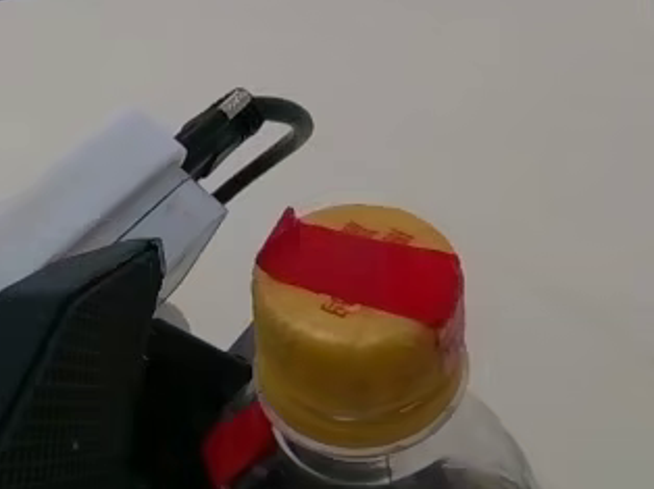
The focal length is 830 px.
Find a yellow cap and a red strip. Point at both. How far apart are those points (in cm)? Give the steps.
Yellow cap: at (355, 377), depth ~ 10.1 cm
Red strip: at (405, 279), depth ~ 10.7 cm
Difference across the image ~ 1.3 cm
Depth difference = 10.7 - 10.1 = 0.6 cm
Straight-line distance = sqrt(difference across the image**2 + depth difference**2) = sqrt(1.3**2 + 0.6**2) = 1.4 cm
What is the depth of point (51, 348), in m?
0.07
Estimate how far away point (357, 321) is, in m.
0.10
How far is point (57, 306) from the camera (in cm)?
7.5
